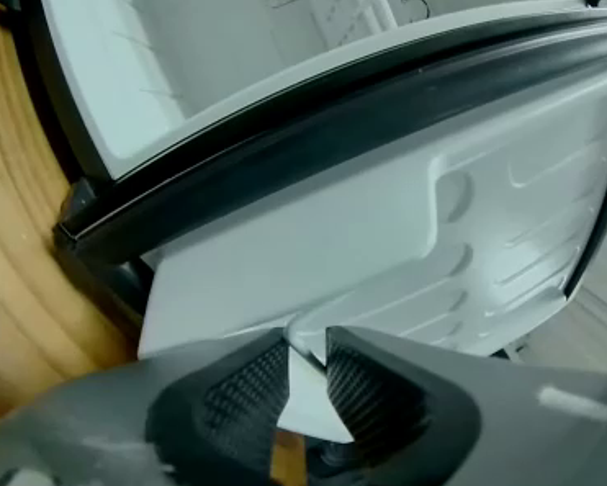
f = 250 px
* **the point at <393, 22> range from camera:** 12.7 centimetres.
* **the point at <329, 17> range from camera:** 21.4 centimetres.
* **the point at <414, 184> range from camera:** 8.7 centimetres.
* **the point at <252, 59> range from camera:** 27.1 centimetres.
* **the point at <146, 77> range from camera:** 18.4 centimetres.
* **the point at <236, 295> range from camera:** 9.1 centimetres.
